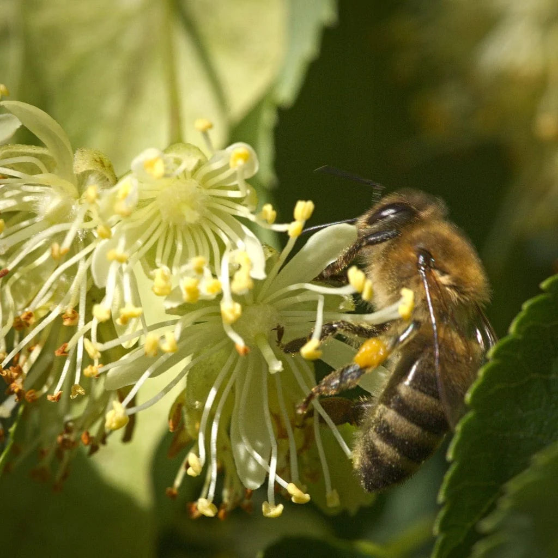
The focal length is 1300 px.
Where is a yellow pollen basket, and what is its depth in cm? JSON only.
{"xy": [371, 353], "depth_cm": 5.5}
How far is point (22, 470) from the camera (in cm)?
6.6
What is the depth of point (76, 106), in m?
0.07
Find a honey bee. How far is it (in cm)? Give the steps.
Position in the image: (411, 344)
Endpoints: (395, 482), (426, 194)
Span in pixels = √((426 − 395)² + (482 − 194)²) = 290 px
Real span ≈ 1.3 cm
Depth = focal length × real span ÷ span in pixels = 1300 × 1.3 ÷ 290 = 5.8 cm
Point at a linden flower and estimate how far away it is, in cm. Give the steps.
Position in the image: (247, 371)
Endpoints: (204, 514), (298, 204)
Span in pixels = √((298 − 204)² + (514 − 204)²) = 324 px
Real span ≈ 1.4 cm
Depth = focal length × real span ÷ span in pixels = 1300 × 1.4 ÷ 324 = 5.6 cm
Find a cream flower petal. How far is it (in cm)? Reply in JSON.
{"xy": [249, 430], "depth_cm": 5.7}
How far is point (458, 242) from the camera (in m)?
0.06
